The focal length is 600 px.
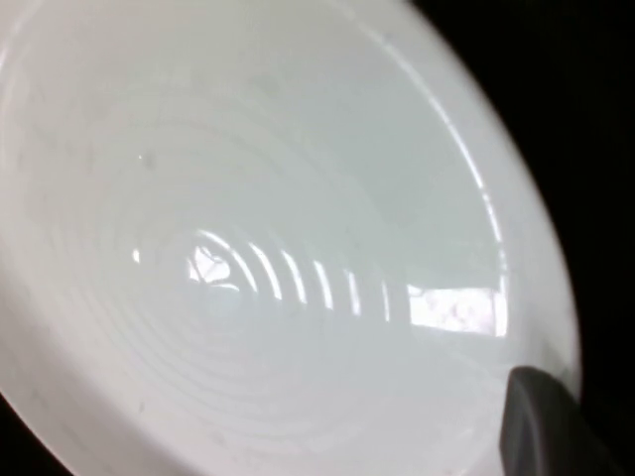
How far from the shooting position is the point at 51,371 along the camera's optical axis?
20.3cm

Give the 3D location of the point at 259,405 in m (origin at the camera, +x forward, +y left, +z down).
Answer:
(0.170, 0.016, 0.043)

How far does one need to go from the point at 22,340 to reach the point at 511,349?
0.513 ft

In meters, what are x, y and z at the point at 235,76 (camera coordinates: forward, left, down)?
(0.139, 0.018, -0.040)

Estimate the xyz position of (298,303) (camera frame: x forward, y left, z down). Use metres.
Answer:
(0.153, 0.004, 0.013)

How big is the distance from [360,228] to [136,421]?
110 millimetres

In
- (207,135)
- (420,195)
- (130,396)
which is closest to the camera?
(420,195)

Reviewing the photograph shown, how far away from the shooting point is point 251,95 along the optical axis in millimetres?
139

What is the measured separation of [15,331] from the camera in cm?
20.0

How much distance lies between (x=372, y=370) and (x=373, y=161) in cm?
5.2

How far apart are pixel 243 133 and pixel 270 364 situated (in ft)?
0.20

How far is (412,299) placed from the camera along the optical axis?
13.7cm

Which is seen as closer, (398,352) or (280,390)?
(398,352)

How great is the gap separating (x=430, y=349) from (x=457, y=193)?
0.122ft

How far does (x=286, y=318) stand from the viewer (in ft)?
0.51

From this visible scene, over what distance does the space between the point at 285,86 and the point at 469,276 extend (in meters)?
0.06

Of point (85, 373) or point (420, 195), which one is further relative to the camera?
point (85, 373)

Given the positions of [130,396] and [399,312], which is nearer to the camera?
[399,312]

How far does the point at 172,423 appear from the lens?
190 millimetres

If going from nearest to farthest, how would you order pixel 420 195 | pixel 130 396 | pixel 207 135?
pixel 420 195 → pixel 207 135 → pixel 130 396

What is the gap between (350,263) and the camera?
0.466 ft

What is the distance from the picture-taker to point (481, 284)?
12.9cm

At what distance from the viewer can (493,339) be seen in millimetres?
130
